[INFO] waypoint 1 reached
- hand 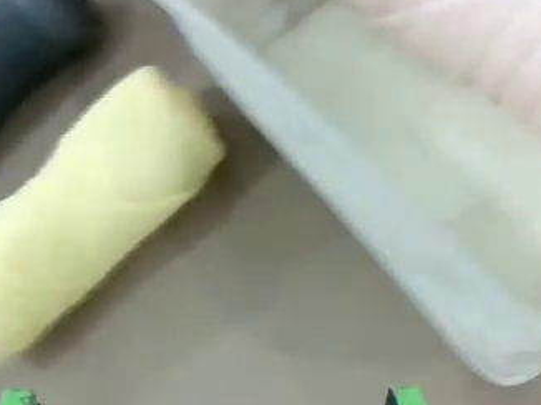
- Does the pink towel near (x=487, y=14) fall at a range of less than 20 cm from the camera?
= no
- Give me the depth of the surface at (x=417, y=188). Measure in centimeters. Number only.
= 34.3
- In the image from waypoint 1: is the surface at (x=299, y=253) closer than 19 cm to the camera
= no
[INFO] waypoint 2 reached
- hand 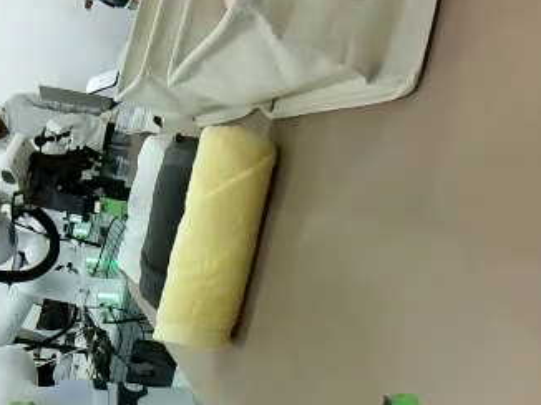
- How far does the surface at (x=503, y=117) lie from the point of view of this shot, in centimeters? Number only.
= 30.8
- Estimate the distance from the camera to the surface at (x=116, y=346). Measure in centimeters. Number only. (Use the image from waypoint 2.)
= 211.8
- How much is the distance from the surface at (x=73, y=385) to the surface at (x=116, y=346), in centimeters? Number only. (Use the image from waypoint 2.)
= 118.5
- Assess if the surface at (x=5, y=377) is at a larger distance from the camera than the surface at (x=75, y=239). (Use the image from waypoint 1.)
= yes
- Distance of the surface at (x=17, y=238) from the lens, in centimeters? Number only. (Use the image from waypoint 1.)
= 32.7
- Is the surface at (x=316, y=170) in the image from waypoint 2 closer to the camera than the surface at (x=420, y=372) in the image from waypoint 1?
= no
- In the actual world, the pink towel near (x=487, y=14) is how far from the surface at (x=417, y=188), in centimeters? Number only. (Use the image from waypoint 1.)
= 10.8
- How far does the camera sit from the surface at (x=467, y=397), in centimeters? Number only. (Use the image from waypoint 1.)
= 29.9
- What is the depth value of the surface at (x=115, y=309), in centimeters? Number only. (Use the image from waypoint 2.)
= 211.4
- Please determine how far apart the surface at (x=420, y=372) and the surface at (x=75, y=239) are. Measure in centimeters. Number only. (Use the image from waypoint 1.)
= 20.6
